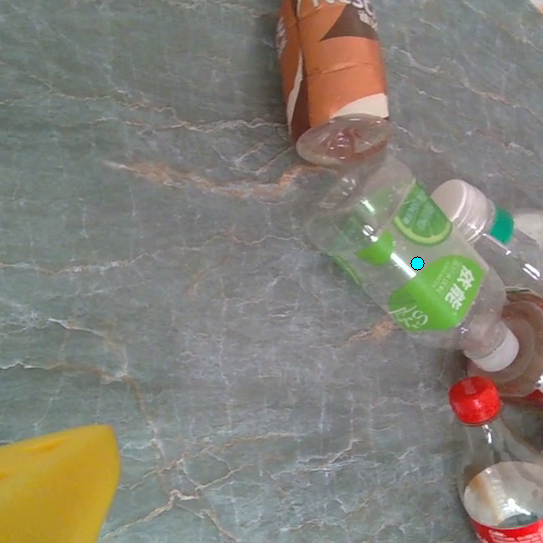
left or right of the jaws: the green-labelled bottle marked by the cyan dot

Right.

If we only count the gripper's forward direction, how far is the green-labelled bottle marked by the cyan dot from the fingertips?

0.148 meters.

